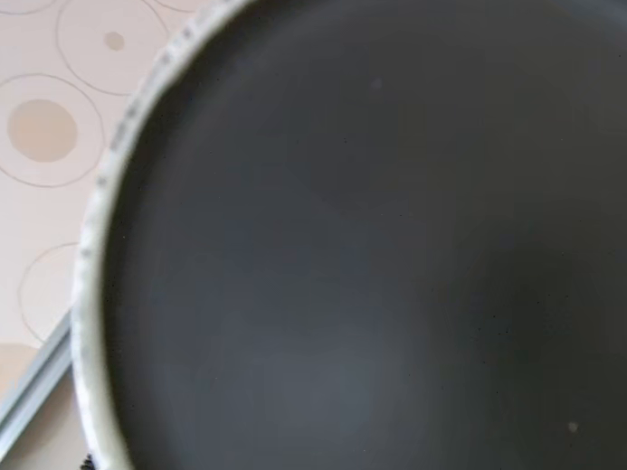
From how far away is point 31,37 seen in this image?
701 mm

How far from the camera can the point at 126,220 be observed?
7.7 cm

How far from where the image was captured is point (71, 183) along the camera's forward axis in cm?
69.3

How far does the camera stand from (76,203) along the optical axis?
69.2 cm

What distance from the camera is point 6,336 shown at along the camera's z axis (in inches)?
26.25

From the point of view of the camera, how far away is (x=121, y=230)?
0.252 feet
